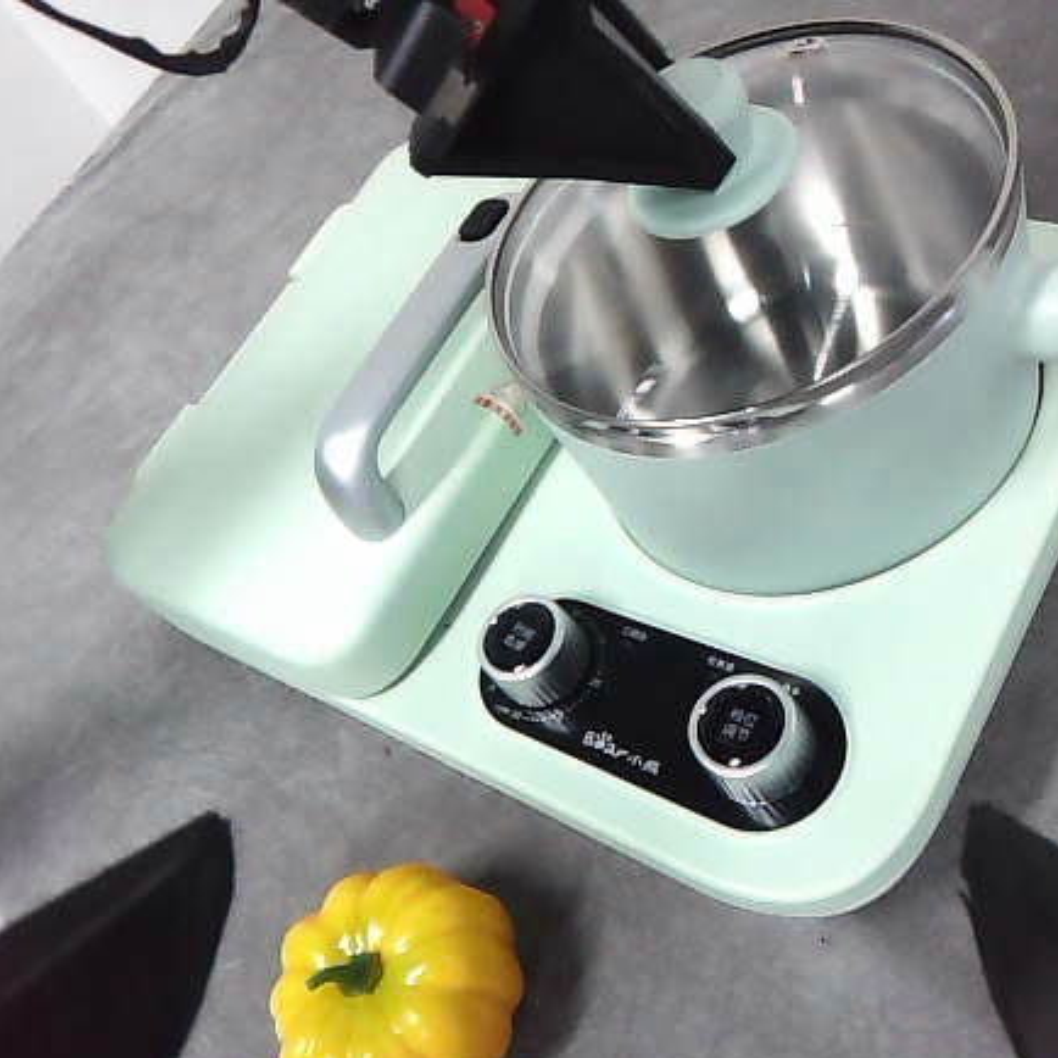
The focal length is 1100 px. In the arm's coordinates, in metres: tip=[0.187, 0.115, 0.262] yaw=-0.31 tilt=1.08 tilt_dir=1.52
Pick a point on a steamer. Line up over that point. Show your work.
Steamer: at (825, 466)
Where the gripper would land: below the picture
Error right in the picture ≈ 0.011 m
Error up in the picture ≈ 0.155 m
Picture right, in the arm's axes = (cos(yaw), sin(yaw)) = (cos(-0.31), sin(-0.31)) = (0.952, -0.305)
Picture up, in the arm's axes = (-sin(yaw), cos(yaw)) = (0.305, 0.952)
Move = error right × picture right + error up × picture up = 0.011 × (0.952, -0.305) + 0.155 × (0.305, 0.952) = (0.058, 0.144) m
Goal = tip + move = (0.187, 0.115) + (0.058, 0.144) = (0.245, 0.259) m
Length of the move = √(0.058² + 0.144²) = 0.155 m
Already lined up (within 0.02 m)? 0.155 ≥ 0.02, so no
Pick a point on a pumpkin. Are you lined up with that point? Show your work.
Pumpkin: at (401, 995)
Where the gripper would land: below the picture
Error right in the picture ≈ -0.154 m
Error up in the picture ≈ 0.055 m
Picture right, in the arm's axes = (cos(yaw), sin(yaw)) = (cos(-0.31), sin(-0.31)) = (0.952, -0.305)
Picture up, in the arm's axes = (-sin(yaw), cos(yaw)) = (0.305, 0.952)
Move = error right × picture right + error up × picture up = -0.154 × (0.952, -0.305) + 0.055 × (0.305, 0.952) = (-0.130, 0.099) m
Goal = tip + move = (0.187, 0.115) + (-0.130, 0.099) = (0.057, 0.214) m
Length of the move = √((-0.130)² + 0.099²) = 0.163 m
Lined up (within 0.02 m)? 0.163 ≥ 0.02, so no
